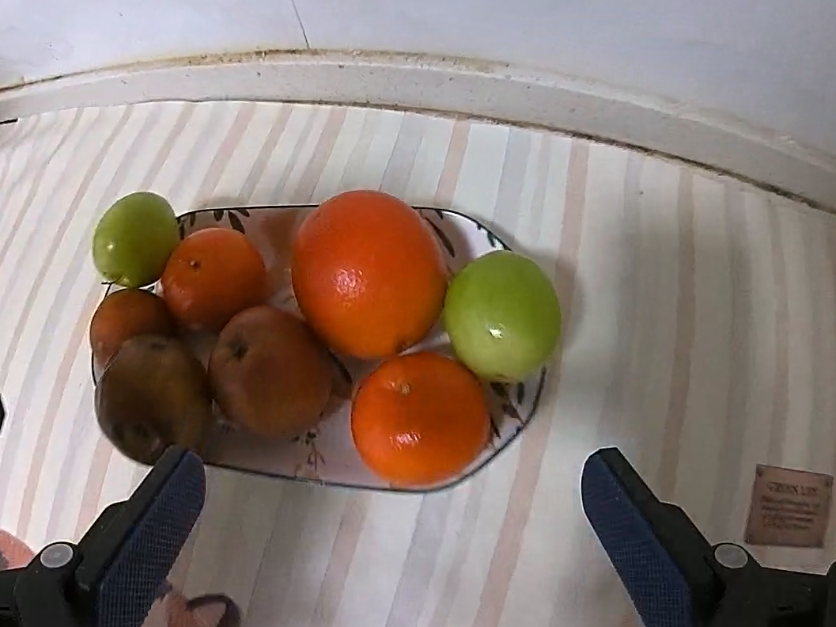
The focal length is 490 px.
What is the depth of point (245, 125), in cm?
36.0
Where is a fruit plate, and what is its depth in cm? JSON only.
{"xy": [267, 465], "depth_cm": 24.0}
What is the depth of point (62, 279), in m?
0.336
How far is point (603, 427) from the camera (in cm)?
24.9
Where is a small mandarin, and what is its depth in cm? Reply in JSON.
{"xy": [420, 416], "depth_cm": 20.6}
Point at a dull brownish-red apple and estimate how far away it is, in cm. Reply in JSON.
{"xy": [155, 383], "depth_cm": 20.9}
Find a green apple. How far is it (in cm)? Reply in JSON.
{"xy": [501, 315], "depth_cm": 20.7}
